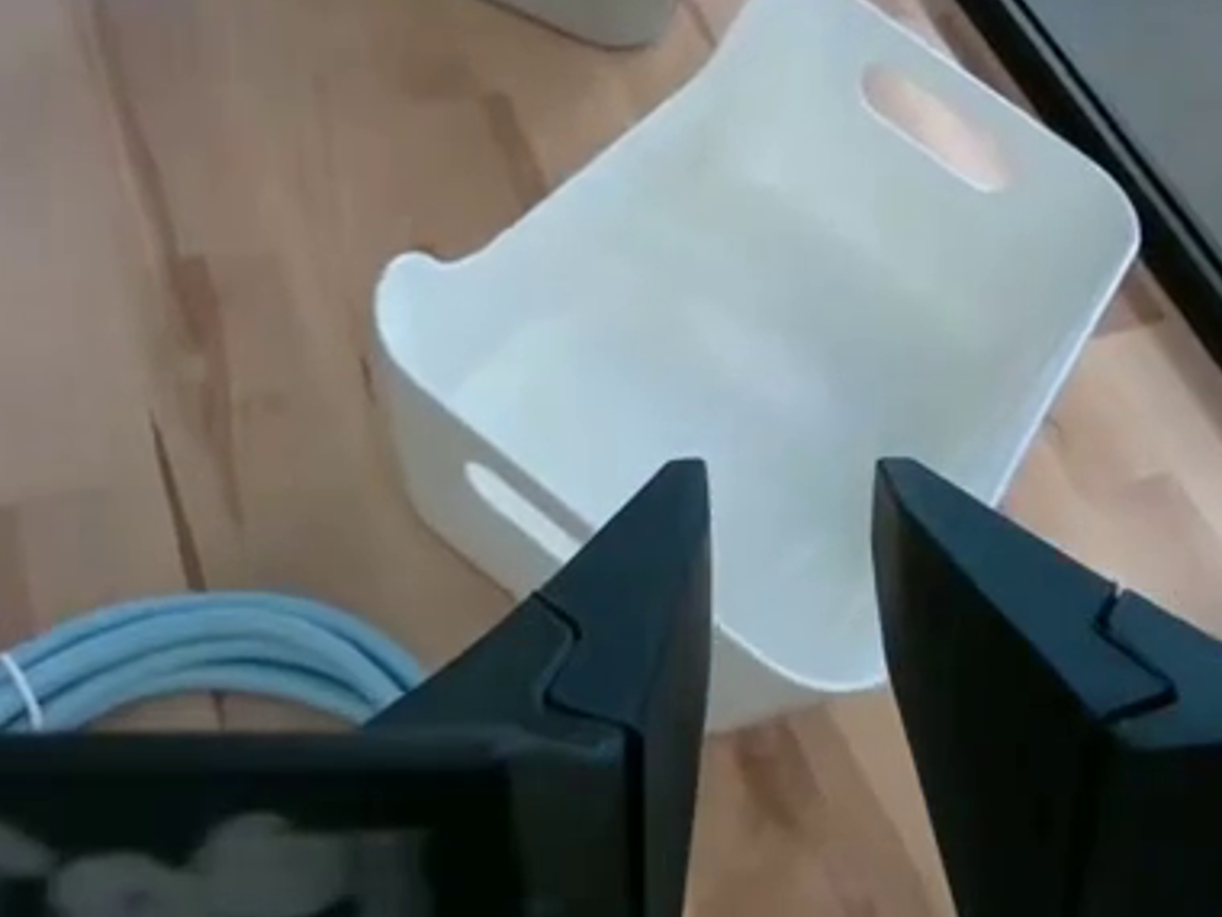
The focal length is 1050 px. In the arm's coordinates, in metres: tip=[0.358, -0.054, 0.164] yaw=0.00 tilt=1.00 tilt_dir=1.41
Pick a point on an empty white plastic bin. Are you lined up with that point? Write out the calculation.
Empty white plastic bin: pixel (754, 378)
Going straight down, the gripper lands at: (582, 834)
Gap right in the image ~ 0.044 m
Gap up in the image ~ 0.134 m
Image right, in the arm's axes = (cos(yaw), sin(yaw)) = (cos(0.00), sin(0.00)) = (1.000, 0.000)
Image up, in the arm's axes = (-sin(yaw), cos(yaw)) = (0.000, 1.000)
Move = gap right * image right + gap up * image up = 0.044 * (1.000, 0.000) + 0.134 * (0.000, 1.000) = (0.044, 0.134) m
Target = tip + move = (0.358, -0.054) + (0.044, 0.134) = (0.402, 0.080) m
Distance to move = sqrt(0.044**2 + 0.134**2) = 0.141 m
Lined up (within 0.02 m)? 0.141 >= 0.02, so no
